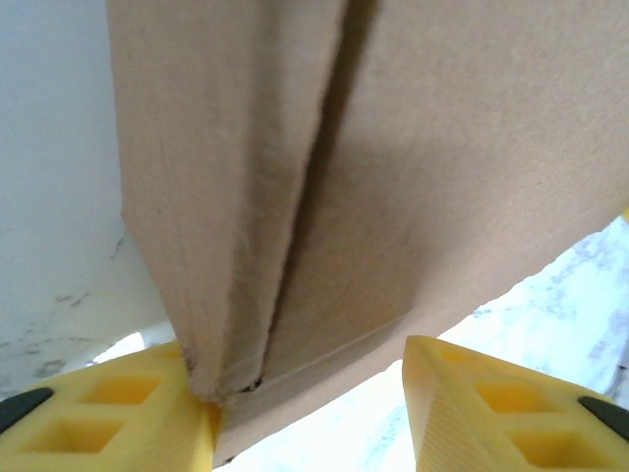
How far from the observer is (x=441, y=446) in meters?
0.070

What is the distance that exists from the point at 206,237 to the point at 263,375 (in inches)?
1.23

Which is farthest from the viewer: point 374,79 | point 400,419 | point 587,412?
point 400,419

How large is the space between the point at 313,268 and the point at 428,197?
2.3cm

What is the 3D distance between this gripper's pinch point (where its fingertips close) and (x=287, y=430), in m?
0.066

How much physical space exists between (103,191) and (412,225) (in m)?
0.067

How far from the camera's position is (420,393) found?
3.24 inches

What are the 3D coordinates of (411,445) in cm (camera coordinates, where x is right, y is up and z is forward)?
(5.4, -11.6, 21.0)

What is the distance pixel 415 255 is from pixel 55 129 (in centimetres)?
7.7

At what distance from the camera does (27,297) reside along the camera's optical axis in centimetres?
8.1

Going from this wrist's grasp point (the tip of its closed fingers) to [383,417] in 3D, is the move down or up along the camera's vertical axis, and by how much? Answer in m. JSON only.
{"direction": "down", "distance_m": 0.059}

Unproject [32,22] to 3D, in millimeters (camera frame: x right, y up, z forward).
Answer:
(-52, 39, 71)

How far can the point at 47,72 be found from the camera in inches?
2.91

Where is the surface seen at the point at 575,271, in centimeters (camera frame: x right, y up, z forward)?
(21.4, -3.1, 31.1)

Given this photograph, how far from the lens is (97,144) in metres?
0.082

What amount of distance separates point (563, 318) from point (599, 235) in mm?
77

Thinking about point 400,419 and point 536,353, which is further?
point 536,353

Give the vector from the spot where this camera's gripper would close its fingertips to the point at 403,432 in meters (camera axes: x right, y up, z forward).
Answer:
(0.046, -0.074, 0.105)

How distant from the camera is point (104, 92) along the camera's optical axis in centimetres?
8.1

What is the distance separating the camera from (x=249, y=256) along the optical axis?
0.042 m

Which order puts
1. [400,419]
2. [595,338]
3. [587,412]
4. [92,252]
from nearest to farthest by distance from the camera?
[587,412] → [92,252] → [400,419] → [595,338]

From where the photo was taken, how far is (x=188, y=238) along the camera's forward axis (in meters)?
0.052

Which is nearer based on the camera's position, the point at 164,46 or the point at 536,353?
the point at 164,46

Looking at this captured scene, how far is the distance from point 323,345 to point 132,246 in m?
0.052

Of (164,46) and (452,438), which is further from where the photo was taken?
(452,438)

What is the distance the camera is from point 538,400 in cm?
6.5

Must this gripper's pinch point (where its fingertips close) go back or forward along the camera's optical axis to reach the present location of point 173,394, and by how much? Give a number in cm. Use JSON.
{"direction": "back", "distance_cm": 3.1}
